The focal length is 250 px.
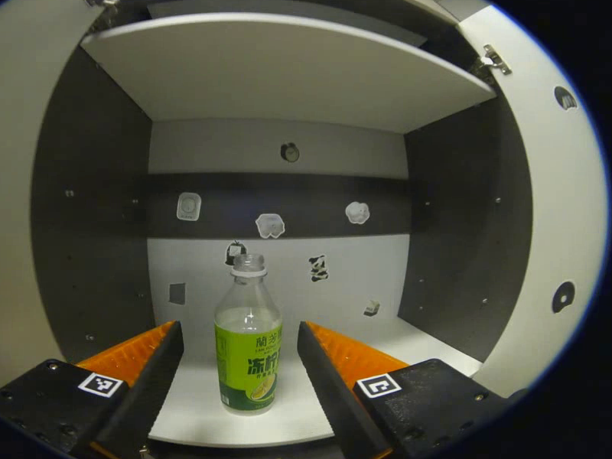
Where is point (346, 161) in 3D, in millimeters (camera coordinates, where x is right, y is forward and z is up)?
(74, 397, 127)

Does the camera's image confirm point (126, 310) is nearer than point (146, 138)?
Yes

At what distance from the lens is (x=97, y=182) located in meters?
0.17

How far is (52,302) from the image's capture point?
92mm

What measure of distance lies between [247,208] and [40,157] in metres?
0.29

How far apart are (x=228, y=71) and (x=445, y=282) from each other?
460 mm

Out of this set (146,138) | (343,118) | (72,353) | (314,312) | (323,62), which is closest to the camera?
(72,353)

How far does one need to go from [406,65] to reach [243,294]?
315 millimetres

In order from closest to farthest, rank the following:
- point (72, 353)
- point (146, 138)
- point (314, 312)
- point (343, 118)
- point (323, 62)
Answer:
point (72, 353) → point (323, 62) → point (146, 138) → point (343, 118) → point (314, 312)

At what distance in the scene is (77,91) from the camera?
0.10 m

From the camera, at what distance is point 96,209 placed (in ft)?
0.56

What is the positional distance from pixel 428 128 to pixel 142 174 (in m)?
0.49

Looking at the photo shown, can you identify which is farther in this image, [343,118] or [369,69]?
[343,118]

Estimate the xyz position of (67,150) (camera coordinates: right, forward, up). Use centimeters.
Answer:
(-17.9, 11.1, 7.0)

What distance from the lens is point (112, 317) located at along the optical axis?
0.19 meters

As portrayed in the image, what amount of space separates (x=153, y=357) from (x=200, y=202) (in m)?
0.29

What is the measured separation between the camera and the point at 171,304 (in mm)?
344

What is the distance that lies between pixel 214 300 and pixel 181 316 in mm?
70

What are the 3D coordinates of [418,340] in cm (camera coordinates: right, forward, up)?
(21.8, 36.9, -22.3)

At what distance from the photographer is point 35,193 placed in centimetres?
8.0

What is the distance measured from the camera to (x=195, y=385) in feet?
0.76

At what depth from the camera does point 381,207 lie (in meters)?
0.42

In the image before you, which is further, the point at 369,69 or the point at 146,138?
the point at 146,138
